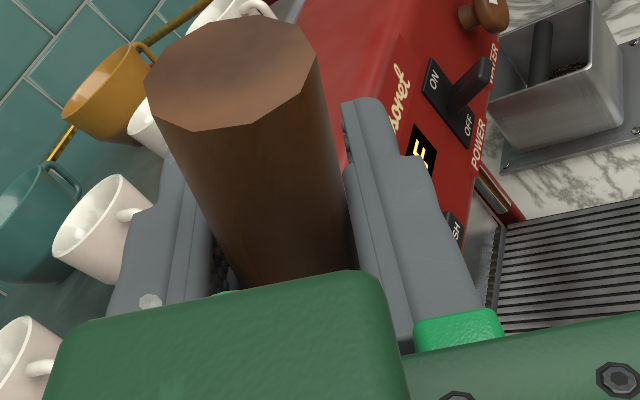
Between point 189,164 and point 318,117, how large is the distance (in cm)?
2.2

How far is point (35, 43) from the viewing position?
73.8cm

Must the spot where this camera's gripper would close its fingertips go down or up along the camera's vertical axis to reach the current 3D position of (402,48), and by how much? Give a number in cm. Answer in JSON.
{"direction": "up", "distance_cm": 8.7}

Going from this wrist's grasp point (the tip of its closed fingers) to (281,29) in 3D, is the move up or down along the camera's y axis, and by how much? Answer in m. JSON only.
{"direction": "up", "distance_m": 0.018}

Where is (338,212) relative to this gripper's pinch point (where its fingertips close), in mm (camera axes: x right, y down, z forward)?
(13, 13, -42)

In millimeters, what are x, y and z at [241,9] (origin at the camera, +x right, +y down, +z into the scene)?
(-59, -144, 454)

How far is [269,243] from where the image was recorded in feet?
0.356

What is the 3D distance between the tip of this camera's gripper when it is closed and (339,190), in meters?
0.045

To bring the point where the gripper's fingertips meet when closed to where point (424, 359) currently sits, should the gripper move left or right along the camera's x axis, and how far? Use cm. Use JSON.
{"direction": "right", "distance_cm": 2.2}

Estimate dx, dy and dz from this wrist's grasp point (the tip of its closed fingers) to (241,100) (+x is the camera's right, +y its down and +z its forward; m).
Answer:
(-0.002, -0.005, -0.069)

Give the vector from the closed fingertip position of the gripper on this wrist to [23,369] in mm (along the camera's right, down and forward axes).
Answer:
(-133, 92, 132)

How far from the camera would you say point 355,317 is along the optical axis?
0.169 feet

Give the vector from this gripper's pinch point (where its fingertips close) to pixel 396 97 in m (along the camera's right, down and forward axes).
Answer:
(0.056, -0.052, 0.208)

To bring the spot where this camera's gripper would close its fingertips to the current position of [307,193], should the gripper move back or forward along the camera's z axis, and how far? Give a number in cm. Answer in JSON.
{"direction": "back", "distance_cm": 5.5}

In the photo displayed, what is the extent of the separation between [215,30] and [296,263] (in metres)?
0.044

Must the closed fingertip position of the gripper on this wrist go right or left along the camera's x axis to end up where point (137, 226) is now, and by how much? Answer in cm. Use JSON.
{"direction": "left", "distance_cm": 2.8}

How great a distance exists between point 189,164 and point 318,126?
0.022m

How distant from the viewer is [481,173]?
529 millimetres

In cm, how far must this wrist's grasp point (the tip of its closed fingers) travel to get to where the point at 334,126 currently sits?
19.5

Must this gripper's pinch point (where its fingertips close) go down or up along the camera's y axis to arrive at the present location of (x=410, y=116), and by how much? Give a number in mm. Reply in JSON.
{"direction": "up", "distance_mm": 42}
